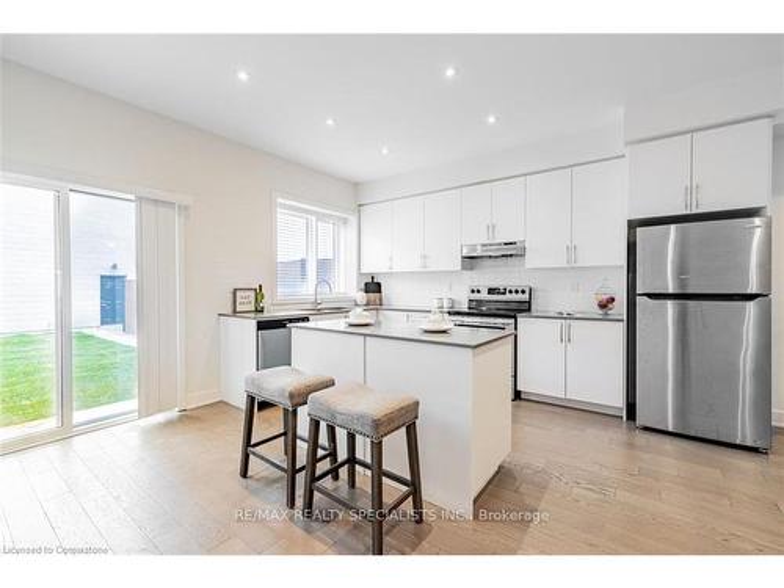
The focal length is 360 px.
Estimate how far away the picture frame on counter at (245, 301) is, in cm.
395.1
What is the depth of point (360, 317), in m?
2.635
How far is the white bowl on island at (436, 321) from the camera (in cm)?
224.0
